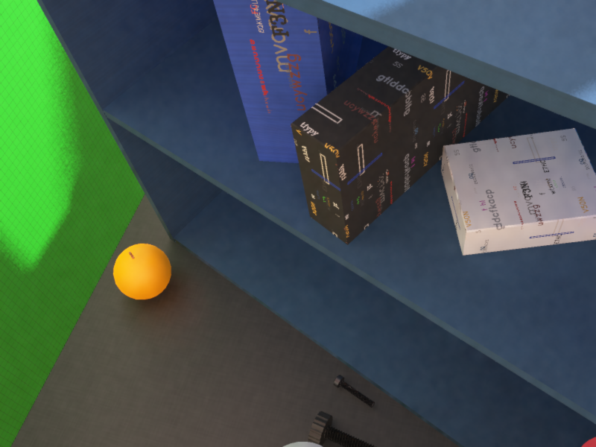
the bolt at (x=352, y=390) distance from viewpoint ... 56 cm
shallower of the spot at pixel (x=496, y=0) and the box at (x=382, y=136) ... The spot at pixel (x=496, y=0)
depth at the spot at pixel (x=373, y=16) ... 23 cm
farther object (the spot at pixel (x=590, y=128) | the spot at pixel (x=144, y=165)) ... The spot at pixel (x=144, y=165)
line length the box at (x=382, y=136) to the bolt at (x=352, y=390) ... 29 cm
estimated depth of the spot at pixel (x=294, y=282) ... 63 cm
